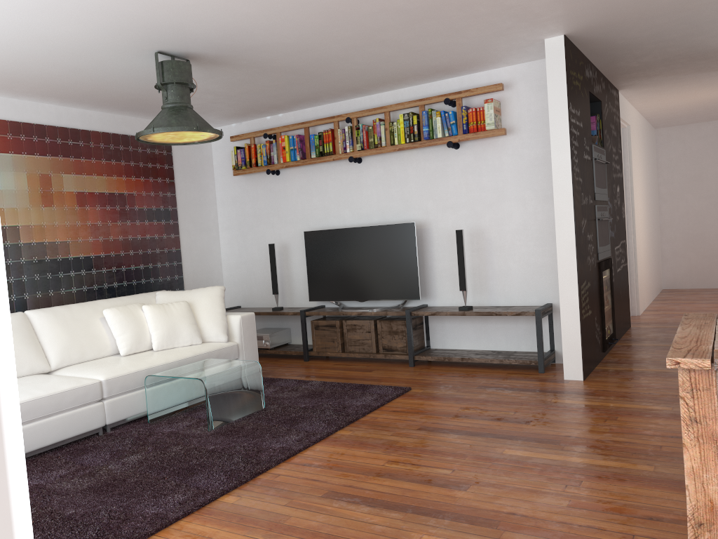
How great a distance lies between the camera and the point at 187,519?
8.93ft

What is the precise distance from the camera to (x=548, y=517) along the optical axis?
2.49m

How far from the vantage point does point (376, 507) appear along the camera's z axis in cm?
271

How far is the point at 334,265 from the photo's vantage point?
6042mm

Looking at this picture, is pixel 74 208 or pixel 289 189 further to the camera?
pixel 289 189

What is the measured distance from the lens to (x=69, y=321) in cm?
457

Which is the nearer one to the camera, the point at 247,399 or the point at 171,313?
the point at 247,399

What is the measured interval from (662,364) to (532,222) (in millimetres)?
1509

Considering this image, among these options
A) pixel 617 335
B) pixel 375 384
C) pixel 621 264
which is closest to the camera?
pixel 375 384

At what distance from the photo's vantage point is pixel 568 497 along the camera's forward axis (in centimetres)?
266

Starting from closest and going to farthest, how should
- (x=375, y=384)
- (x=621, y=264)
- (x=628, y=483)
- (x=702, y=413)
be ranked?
(x=702, y=413)
(x=628, y=483)
(x=375, y=384)
(x=621, y=264)

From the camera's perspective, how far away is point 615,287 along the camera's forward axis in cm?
590

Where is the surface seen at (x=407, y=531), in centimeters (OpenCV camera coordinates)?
(19, 104, 246)

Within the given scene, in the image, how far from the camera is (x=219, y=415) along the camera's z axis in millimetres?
4020

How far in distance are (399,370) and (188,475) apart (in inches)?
99.2

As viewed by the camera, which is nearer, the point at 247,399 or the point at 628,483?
the point at 628,483

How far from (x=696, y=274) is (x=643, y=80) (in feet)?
15.0

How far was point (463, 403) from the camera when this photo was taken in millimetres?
4225

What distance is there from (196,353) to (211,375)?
0.78 m

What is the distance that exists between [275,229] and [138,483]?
12.5 ft

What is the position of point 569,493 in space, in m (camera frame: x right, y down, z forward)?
(0.91, 0.97, 2.71)

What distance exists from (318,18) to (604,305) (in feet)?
10.9

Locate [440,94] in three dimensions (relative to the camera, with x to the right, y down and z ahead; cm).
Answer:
(73, -156, 554)
